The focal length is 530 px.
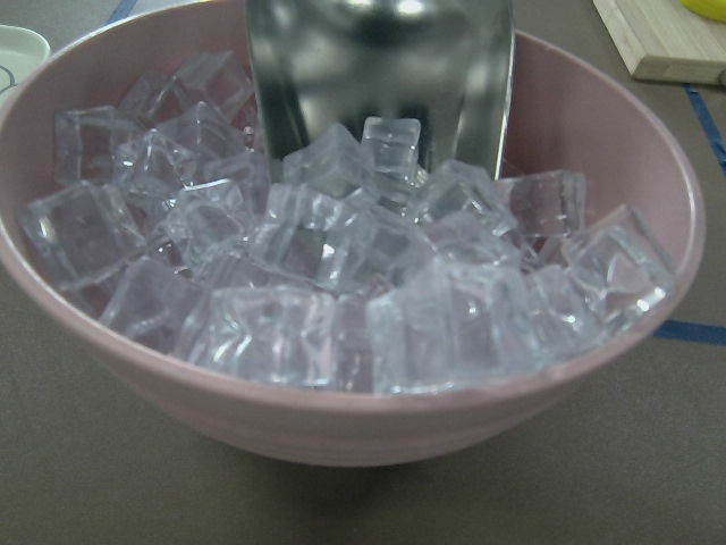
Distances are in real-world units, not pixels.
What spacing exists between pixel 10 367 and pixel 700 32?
0.471 m

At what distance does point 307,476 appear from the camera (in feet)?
0.636

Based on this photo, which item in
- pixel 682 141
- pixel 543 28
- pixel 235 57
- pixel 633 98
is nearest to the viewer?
pixel 633 98

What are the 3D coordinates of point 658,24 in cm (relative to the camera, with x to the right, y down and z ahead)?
(21.4, -18.3, 38.2)

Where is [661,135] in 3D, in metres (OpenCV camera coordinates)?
(0.098, -0.046, 0.173)

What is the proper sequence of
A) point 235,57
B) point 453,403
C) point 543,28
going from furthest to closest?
1. point 543,28
2. point 235,57
3. point 453,403

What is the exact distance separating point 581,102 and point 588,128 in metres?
0.010

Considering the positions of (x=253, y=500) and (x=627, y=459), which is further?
(x=627, y=459)

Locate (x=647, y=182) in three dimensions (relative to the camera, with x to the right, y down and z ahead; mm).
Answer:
(95, -31, 176)

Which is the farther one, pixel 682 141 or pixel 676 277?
pixel 682 141

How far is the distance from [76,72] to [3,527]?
15.1cm

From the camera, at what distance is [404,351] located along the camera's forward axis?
0.130 metres

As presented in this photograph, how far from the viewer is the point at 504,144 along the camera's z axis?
0.663 feet

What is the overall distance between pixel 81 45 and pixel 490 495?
0.206m

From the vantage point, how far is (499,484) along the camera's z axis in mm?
199

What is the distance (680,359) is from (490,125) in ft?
0.458

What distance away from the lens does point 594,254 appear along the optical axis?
6.93 inches

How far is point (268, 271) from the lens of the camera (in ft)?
0.556

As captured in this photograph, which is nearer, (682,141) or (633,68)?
(682,141)

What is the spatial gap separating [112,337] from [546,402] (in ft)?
0.328

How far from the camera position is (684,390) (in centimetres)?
22.9

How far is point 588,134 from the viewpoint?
199mm

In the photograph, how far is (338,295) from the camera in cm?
16.4
